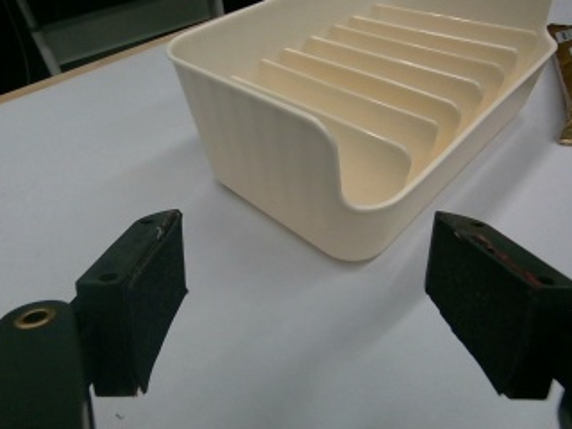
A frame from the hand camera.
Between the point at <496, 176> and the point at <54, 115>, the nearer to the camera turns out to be the point at <496, 176>.
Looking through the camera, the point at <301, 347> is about 18.0 cm away.
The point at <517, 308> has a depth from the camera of 7.3 cm.
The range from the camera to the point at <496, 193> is 24.4 cm.
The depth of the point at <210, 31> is 22.6 cm.
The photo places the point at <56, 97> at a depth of 37.2 cm.
